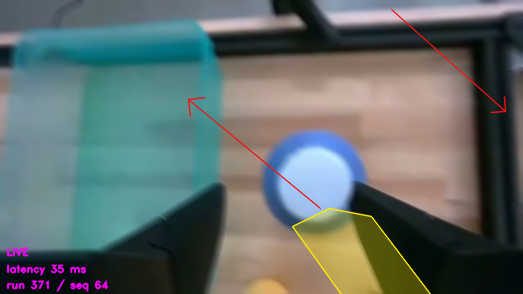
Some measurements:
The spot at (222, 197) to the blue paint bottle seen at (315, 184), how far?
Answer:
0.034 meters
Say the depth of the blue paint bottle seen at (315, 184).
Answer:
0.097 meters
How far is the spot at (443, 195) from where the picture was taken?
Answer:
0.232 meters
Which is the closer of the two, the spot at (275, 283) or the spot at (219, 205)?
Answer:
The spot at (219, 205)
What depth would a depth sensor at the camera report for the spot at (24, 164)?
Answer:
0.243 meters
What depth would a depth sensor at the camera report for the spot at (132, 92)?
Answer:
0.291 meters
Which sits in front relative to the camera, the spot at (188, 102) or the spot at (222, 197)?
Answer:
The spot at (222, 197)
